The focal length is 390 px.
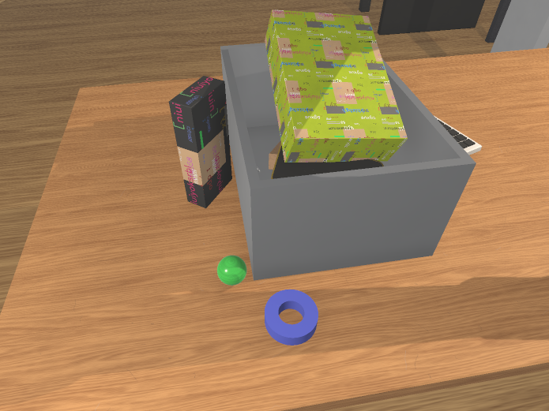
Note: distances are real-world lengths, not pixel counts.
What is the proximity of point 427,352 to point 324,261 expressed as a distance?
0.162 metres

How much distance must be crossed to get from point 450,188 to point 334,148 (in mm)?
149

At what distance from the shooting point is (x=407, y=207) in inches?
19.18

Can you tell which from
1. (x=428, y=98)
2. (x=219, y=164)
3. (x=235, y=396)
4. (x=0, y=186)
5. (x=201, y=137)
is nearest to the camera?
(x=235, y=396)

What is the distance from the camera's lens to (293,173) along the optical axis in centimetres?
55.3

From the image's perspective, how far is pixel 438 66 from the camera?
3.305 ft

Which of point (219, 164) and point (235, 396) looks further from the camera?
point (219, 164)

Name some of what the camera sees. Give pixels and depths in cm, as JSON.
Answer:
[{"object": "box", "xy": [331, 88], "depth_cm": 53.1}, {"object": "ball", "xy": [231, 270], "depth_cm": 50.4}]

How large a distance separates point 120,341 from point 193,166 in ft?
0.838

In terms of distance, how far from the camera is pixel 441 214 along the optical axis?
509mm

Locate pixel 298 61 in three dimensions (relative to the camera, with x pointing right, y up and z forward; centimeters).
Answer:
(3.3, 20.1, 53.9)

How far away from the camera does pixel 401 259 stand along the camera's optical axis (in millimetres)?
567

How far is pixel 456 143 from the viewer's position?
48.0 cm

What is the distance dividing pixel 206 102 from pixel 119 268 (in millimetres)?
264

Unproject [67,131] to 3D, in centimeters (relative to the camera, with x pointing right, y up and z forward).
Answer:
(-42.6, 15.3, 78.3)

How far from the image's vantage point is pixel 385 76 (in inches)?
22.09

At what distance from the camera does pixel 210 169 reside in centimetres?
60.1

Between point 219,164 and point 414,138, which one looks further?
point 219,164
